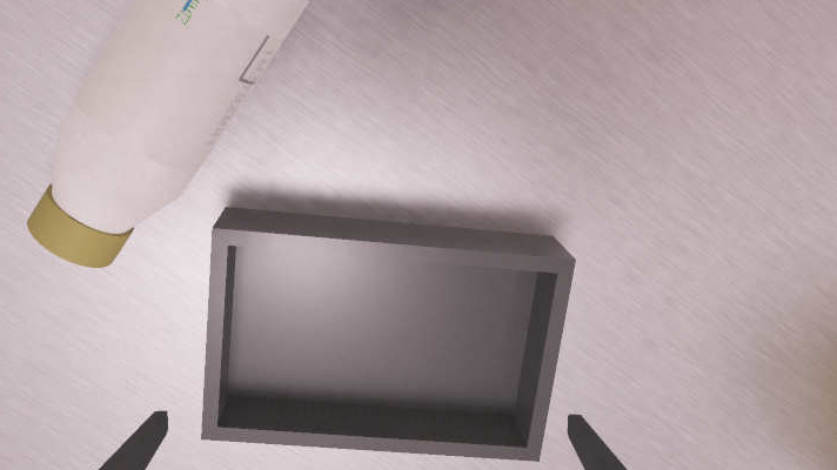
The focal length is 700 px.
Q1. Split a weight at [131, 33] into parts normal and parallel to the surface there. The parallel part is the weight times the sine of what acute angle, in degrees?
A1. 43 deg.

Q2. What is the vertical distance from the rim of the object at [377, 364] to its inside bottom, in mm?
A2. 21 millimetres.

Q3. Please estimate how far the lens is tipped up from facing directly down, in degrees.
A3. 18 deg.

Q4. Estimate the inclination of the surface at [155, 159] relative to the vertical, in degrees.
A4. 60 deg.

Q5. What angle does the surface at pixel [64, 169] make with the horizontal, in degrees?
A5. 42 deg.

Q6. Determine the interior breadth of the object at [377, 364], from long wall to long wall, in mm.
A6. 68 millimetres.

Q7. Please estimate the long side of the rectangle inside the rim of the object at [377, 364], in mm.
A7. 112 millimetres.

